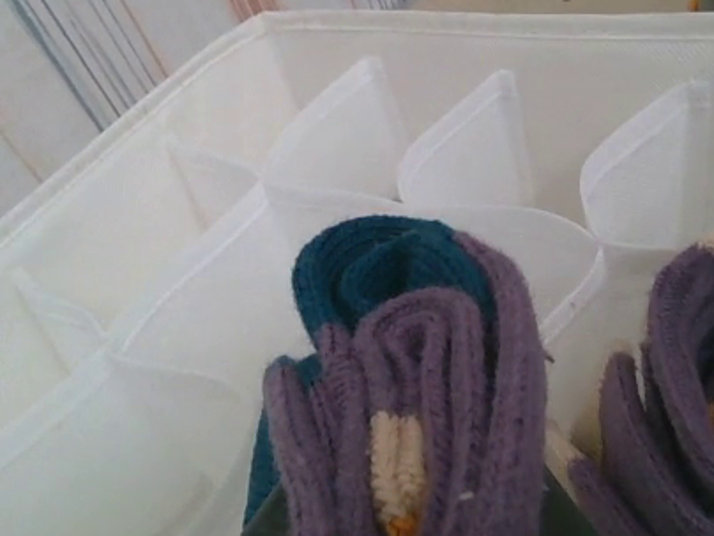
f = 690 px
Along the camera's viewing axis, the surface at (x=205, y=135) is 29.8 centimetres out.
The surface at (x=163, y=384) lies at roughly 20.5 centimetres from the camera.
Measured from the camera, the surface at (x=506, y=39) is 24.0 centimetres away.
Of the surface at (x=57, y=29) and the surface at (x=43, y=345), the more remote from the camera is the surface at (x=57, y=29).
Along the camera's viewing axis, the surface at (x=288, y=241) is 24.7 centimetres out.
